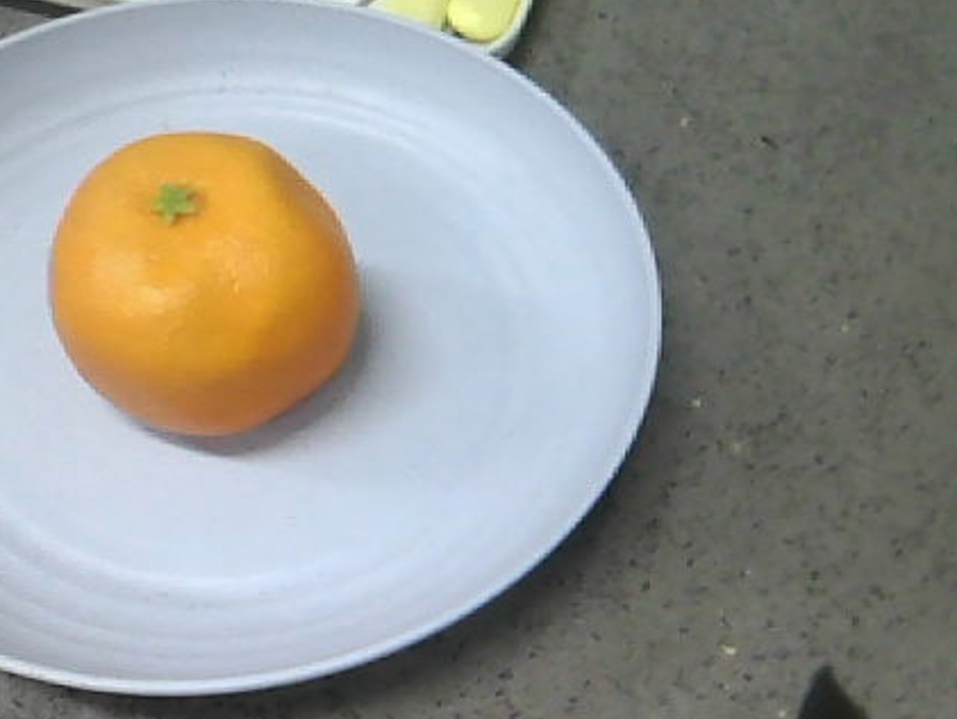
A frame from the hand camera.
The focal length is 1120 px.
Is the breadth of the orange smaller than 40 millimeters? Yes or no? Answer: No
